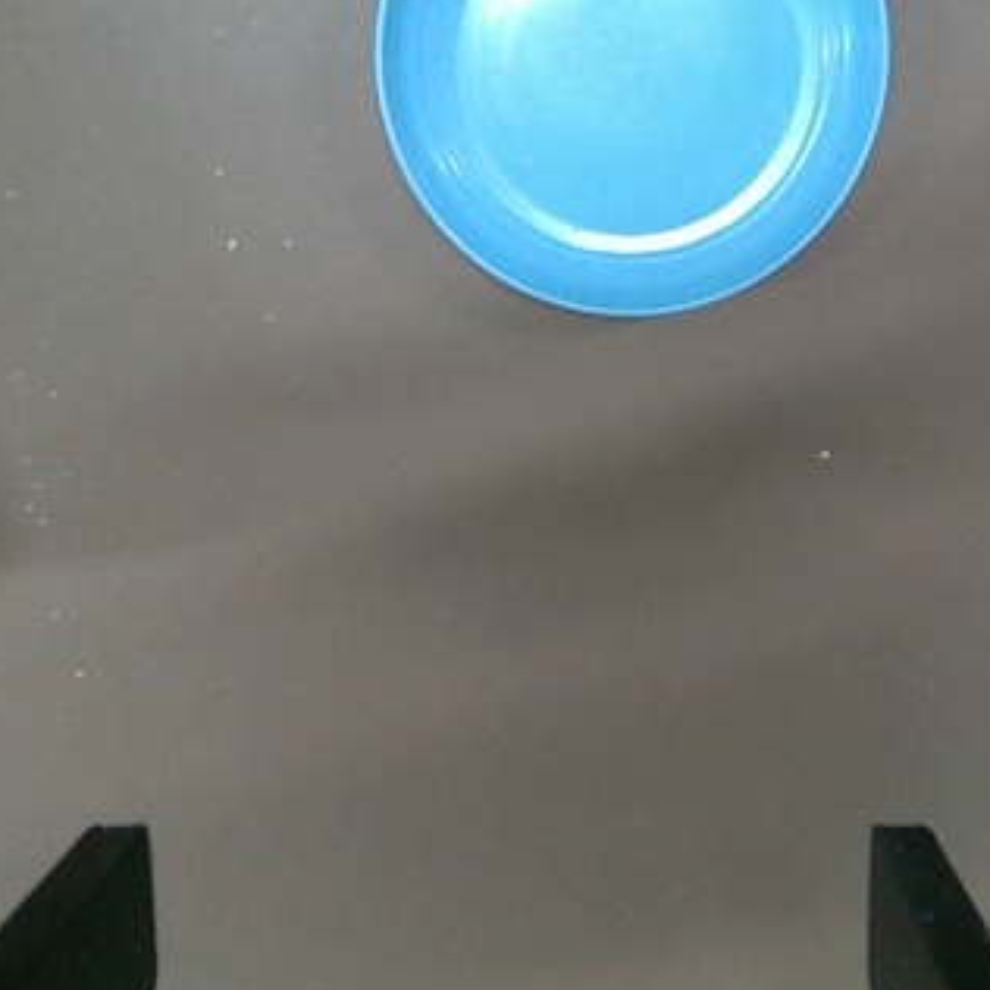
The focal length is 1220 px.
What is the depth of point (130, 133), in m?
0.490
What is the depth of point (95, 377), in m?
0.517
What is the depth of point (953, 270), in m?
0.521
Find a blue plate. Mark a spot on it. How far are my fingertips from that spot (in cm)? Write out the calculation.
Where the fingertips would meet: at (517, 848), depth: about 16.4 cm
Blue plate: at (634, 32), depth: about 48.1 cm
Forward = object depth - fingertip depth = 48.1 - 16.4 = 31.7 cm
Right of the fingertips: about 2.7 cm
Down from the fingertips: about -20.4 cm
Total distance = sqrt(forward^2 + right^2 + down^2) = sqrt(31.7^2 + 2.7^2 + (-20.4)^2) = 37.8 cm
